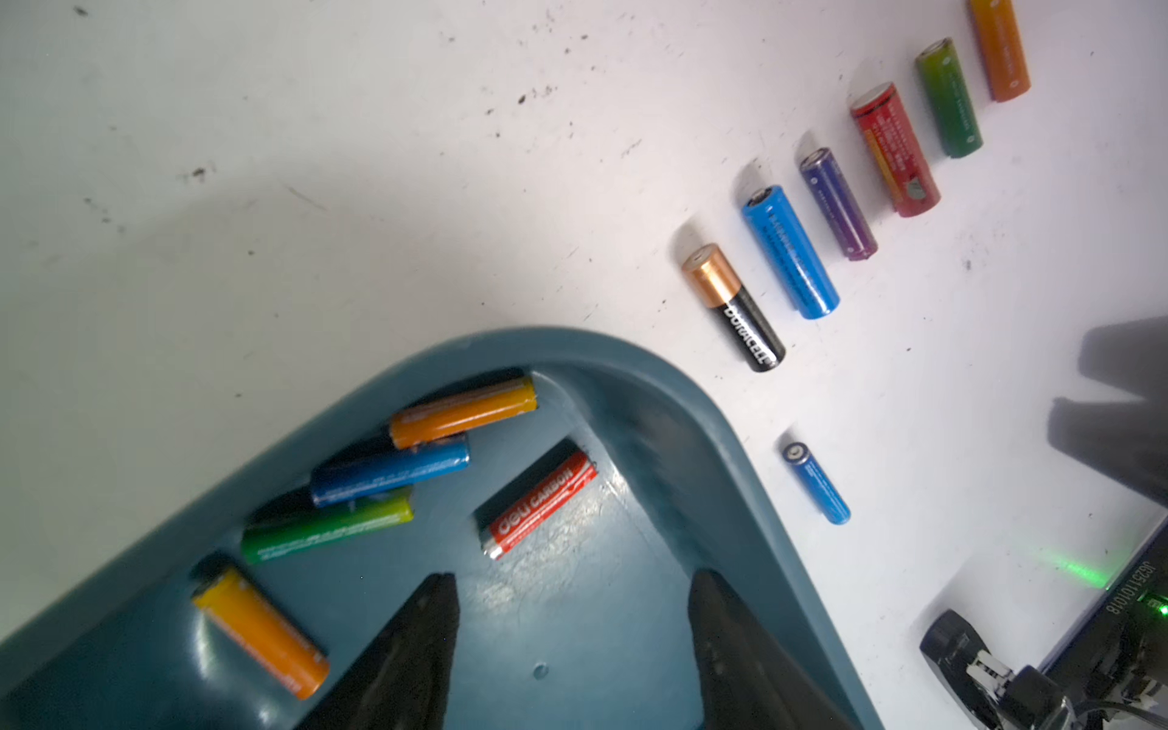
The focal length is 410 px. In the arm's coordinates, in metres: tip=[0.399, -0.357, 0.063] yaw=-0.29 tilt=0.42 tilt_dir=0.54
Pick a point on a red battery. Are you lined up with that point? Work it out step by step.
Red battery: at (541, 502)
Spot straight below the gripper: (543, 504)
Offset right in the picture: about 0.000 m
Offset up in the picture: about 0.001 m
Picture right, in the arm's axes = (cos(yaw), sin(yaw)) = (cos(-0.29), sin(-0.29)) = (0.958, -0.286)
Picture up, in the arm's axes = (-sin(yaw), cos(yaw)) = (0.286, 0.958)
Move = offset right * picture right + offset up * picture up = 0.000 * (0.958, -0.286) + 0.001 * (0.286, 0.958) = (0.000, 0.001) m
Goal = tip + move = (0.399, -0.357) + (0.000, 0.001) = (0.399, -0.356) m
Distance to move = sqrt(0.000^2 + 0.001^2) = 0.001 m
Lined up (within 0.02 m)? 0.001 < 0.02, so yes
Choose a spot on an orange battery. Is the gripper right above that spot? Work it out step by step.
Orange battery: at (464, 412)
Spot straight below the gripper: (543, 504)
Offset right in the picture: about -0.023 m
Offset up in the picture: about 0.033 m
Picture right, in the arm's axes = (cos(yaw), sin(yaw)) = (cos(-0.29), sin(-0.29)) = (0.958, -0.286)
Picture up, in the arm's axes = (-sin(yaw), cos(yaw)) = (0.286, 0.958)
Move = offset right * picture right + offset up * picture up = -0.023 * (0.958, -0.286) + 0.033 * (0.286, 0.958) = (-0.013, 0.038) m
Goal = tip + move = (0.399, -0.357) + (-0.013, 0.038) = (0.386, -0.319) m
Distance to move = sqrt((-0.013)^2 + 0.038^2) = 0.040 m
Lined up (within 0.02 m)? 0.040 >= 0.02, so no
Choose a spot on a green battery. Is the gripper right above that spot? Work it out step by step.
Green battery: at (329, 527)
Spot straight below the gripper: (543, 504)
Offset right in the picture: about -0.062 m
Offset up in the picture: about 0.004 m
Picture right, in the arm's axes = (cos(yaw), sin(yaw)) = (cos(-0.29), sin(-0.29)) = (0.958, -0.286)
Picture up, in the arm's axes = (-sin(yaw), cos(yaw)) = (0.286, 0.958)
Move = offset right * picture right + offset up * picture up = -0.062 * (0.958, -0.286) + 0.004 * (0.286, 0.958) = (-0.058, 0.022) m
Goal = tip + move = (0.399, -0.357) + (-0.058, 0.022) = (0.341, -0.335) m
Distance to move = sqrt((-0.058)^2 + 0.022^2) = 0.062 m
Lined up (within 0.02 m)? 0.062 >= 0.02, so no
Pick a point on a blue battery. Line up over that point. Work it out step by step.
Blue battery: at (391, 471)
Spot straight below the gripper: (543, 504)
Offset right in the picture: about -0.044 m
Offset up in the picture: about 0.017 m
Picture right, in the arm's axes = (cos(yaw), sin(yaw)) = (cos(-0.29), sin(-0.29)) = (0.958, -0.286)
Picture up, in the arm's axes = (-sin(yaw), cos(yaw)) = (0.286, 0.958)
Move = offset right * picture right + offset up * picture up = -0.044 * (0.958, -0.286) + 0.017 * (0.286, 0.958) = (-0.037, 0.029) m
Goal = tip + move = (0.399, -0.357) + (-0.037, 0.029) = (0.362, -0.328) m
Distance to move = sqrt((-0.037)^2 + 0.029^2) = 0.047 m
Lined up to begin with (within 0.02 m)? 0.047 >= 0.02, so no
